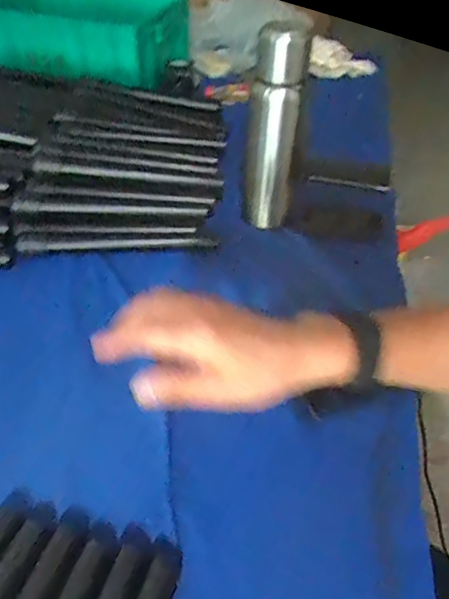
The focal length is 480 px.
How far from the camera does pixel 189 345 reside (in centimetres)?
33.6

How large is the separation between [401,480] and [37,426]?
31.8 cm

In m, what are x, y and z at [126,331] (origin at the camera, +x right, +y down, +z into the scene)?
(-0.070, 0.023, 0.343)

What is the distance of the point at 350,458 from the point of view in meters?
0.419

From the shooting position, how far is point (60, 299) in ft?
1.840

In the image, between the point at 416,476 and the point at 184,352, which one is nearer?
the point at 184,352

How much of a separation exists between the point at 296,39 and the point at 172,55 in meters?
0.582

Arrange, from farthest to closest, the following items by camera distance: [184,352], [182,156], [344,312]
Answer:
[182,156], [344,312], [184,352]

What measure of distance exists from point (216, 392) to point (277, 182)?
14.31 inches

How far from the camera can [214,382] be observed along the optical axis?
0.340 m

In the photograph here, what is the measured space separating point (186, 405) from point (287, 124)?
14.81 inches

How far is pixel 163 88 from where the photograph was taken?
1054 millimetres

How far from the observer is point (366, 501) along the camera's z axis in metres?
0.414

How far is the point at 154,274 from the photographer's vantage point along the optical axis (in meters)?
0.609

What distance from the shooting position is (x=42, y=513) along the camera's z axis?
1.227ft

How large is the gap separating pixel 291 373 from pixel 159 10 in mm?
846

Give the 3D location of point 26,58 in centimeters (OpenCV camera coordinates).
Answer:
(-41.3, -50.4, 100.6)

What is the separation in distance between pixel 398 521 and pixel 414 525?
0.013 m

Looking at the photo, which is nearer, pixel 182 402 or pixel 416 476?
pixel 182 402

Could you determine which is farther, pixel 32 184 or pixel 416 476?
pixel 32 184

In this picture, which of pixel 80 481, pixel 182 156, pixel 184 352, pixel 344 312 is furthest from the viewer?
pixel 182 156

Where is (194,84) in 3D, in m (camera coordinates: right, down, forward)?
(-0.063, -0.444, 0.997)

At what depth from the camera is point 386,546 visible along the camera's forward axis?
0.403 metres
